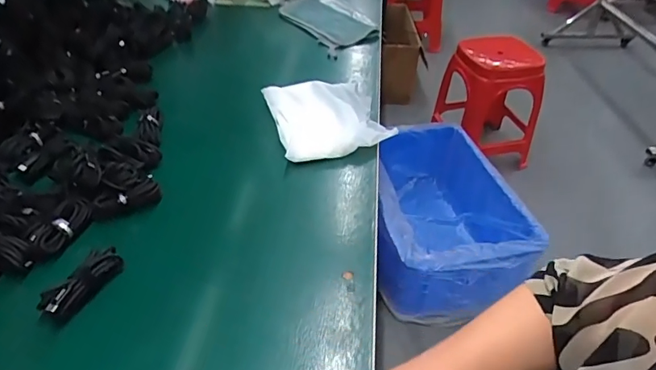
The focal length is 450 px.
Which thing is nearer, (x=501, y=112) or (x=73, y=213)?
(x=73, y=213)

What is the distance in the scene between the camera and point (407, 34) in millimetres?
2522

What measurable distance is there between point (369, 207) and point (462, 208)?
1211 millimetres

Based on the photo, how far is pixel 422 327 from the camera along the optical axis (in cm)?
129.1

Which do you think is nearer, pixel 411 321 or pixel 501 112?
pixel 411 321

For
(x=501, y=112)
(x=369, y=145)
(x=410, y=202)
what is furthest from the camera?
(x=501, y=112)

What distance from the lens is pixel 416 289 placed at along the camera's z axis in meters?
1.193

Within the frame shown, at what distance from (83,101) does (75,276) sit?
36.3 cm

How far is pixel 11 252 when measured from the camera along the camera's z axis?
45.7cm

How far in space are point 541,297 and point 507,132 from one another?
1.990 m

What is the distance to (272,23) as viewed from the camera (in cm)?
109.8

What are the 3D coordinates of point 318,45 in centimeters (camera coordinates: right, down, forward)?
(-2.0, -30.1, 96.5)

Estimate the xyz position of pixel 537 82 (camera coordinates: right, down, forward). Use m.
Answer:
(0.857, -0.420, 1.833)

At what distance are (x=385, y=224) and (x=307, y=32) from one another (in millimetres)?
548

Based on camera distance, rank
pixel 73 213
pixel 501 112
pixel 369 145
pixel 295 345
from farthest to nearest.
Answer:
1. pixel 501 112
2. pixel 369 145
3. pixel 73 213
4. pixel 295 345

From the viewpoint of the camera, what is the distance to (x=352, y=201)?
0.544 m

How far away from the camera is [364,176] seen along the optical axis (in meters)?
0.585

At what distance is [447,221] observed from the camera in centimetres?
165.6

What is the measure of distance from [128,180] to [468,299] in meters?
0.977

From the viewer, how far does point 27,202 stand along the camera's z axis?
1.663 ft

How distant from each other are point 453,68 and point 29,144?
1.738 m

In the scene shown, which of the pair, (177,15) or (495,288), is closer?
(177,15)

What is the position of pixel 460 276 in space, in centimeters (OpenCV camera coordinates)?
(33.8, 23.3, 114.4)
